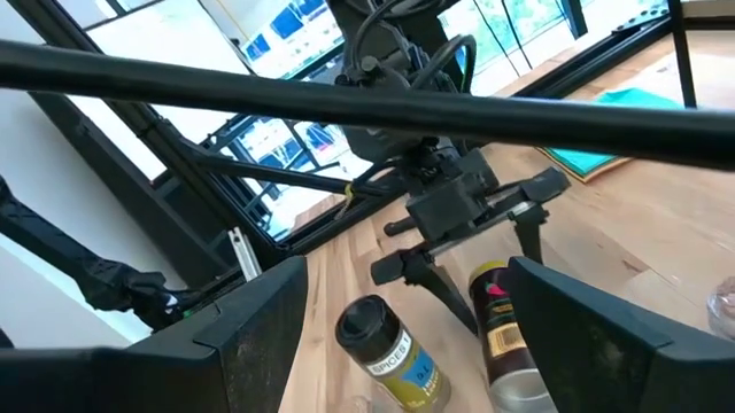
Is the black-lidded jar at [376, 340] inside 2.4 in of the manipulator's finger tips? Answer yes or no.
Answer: no
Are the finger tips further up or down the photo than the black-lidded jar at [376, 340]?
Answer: up
